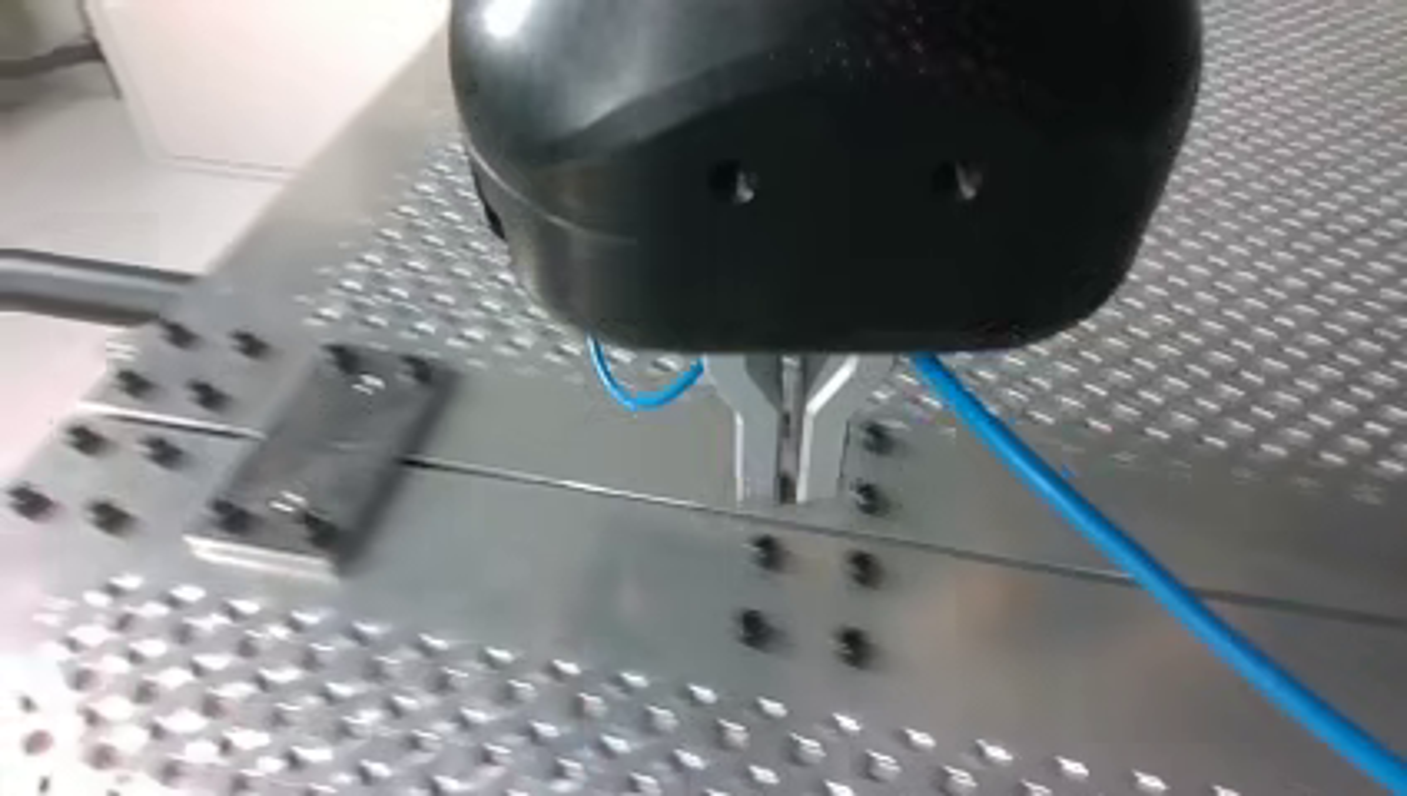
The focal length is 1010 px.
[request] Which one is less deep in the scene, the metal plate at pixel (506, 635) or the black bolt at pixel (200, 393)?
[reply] The metal plate.
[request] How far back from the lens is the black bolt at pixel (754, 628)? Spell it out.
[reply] Thirty centimetres.
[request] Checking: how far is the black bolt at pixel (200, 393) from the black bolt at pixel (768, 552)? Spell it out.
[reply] Twenty-two centimetres.
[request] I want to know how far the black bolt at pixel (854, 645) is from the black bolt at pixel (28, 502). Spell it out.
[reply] Twenty-seven centimetres.
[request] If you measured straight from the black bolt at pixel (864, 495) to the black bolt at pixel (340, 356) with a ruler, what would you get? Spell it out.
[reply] Twenty centimetres.
